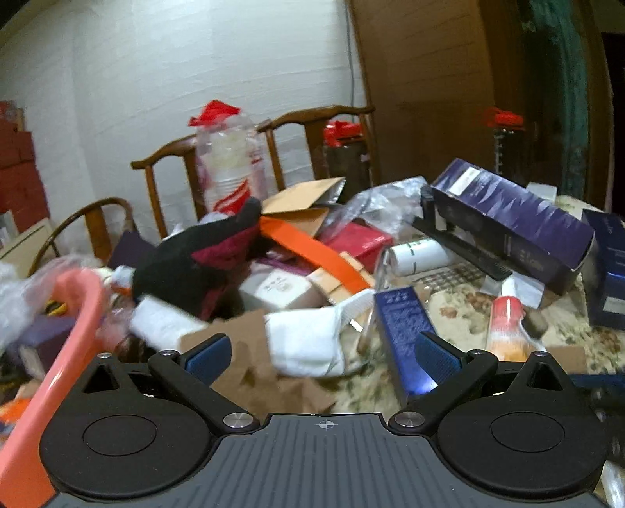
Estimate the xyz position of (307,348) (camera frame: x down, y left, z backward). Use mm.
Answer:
(63, 13, -214)

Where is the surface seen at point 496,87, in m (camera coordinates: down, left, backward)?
(-0.436, -0.424, -0.530)

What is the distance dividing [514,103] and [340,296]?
2.357 ft

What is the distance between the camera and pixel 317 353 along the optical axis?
0.688 ft

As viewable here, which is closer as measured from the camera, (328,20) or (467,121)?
(467,121)

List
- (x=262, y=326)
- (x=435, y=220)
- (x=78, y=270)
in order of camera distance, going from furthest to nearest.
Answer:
(x=435, y=220) → (x=78, y=270) → (x=262, y=326)

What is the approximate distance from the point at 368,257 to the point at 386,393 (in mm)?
159

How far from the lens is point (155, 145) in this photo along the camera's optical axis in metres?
1.064

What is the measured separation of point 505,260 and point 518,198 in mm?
75

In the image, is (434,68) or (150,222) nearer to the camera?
(434,68)

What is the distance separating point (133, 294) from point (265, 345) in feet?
0.384

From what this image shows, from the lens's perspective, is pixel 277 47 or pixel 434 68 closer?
pixel 434 68

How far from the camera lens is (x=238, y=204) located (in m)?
0.395

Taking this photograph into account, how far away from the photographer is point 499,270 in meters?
0.242

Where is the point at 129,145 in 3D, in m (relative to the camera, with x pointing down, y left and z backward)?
(-0.542, 0.891, -1.032)

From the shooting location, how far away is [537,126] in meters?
0.604

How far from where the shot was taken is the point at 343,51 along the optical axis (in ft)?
3.669

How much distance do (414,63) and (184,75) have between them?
0.934 m

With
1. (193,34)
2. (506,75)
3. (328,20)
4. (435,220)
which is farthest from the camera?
(328,20)

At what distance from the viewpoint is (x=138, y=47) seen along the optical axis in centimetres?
82.3

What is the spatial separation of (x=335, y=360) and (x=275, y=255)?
0.165 m

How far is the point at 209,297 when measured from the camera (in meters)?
0.227

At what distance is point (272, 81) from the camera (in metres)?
1.095
